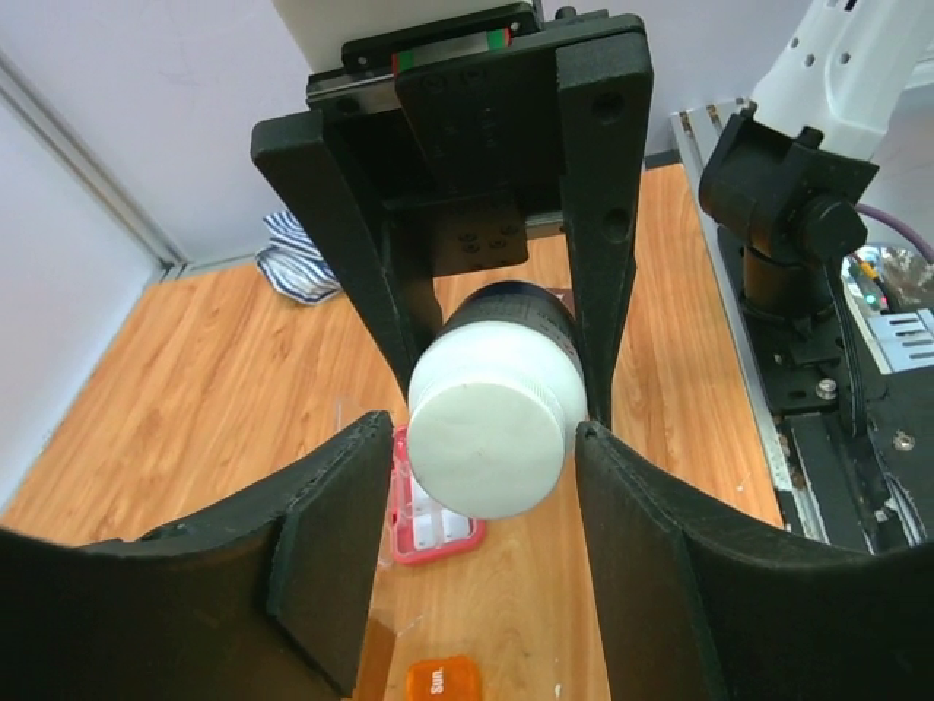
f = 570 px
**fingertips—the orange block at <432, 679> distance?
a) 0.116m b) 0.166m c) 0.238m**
c)

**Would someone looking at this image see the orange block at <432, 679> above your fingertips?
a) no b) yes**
a)

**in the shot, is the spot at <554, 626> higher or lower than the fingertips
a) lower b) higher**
a)

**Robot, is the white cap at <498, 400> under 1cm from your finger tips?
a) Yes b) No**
b)

